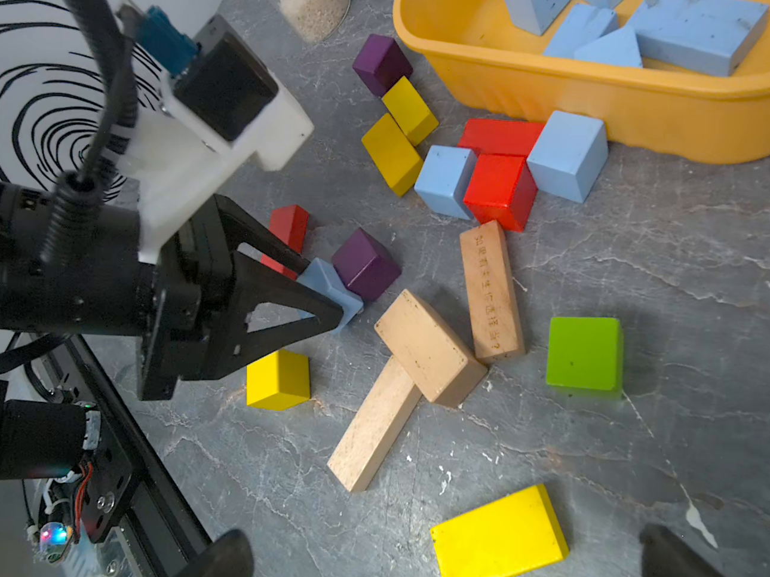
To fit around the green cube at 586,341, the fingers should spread 31 mm.
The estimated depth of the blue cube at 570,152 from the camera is 207 mm.
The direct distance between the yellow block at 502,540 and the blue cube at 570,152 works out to 181 mm.
